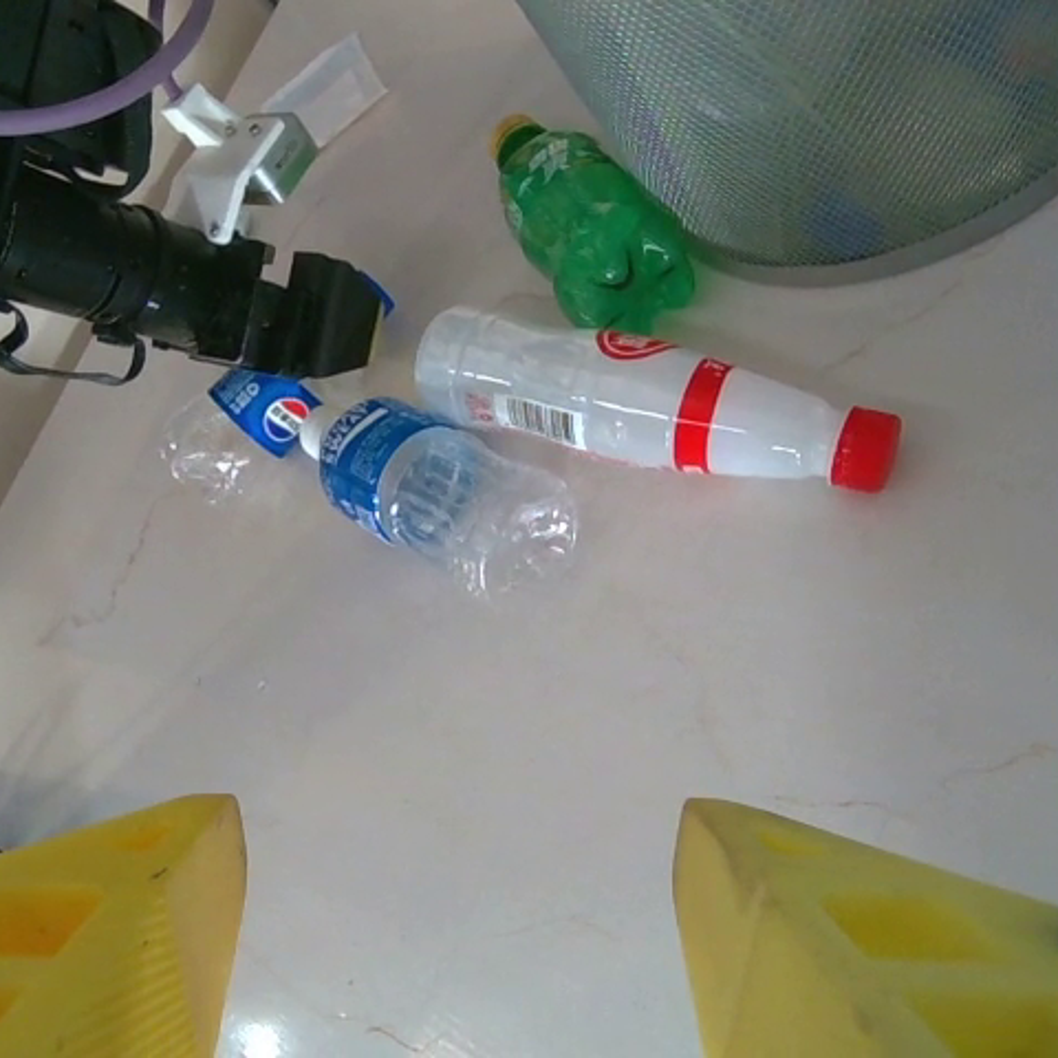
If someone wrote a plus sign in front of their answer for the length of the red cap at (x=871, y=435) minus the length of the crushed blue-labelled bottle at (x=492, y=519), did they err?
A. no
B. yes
B.
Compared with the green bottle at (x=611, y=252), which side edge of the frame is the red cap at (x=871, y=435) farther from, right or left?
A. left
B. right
A.
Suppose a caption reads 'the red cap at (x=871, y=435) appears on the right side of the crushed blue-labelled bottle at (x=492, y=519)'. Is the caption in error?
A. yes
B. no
B.
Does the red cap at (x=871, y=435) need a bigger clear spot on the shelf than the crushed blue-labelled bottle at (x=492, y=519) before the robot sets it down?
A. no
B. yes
A.
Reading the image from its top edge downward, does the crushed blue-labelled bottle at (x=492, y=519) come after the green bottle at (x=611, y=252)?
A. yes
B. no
A.
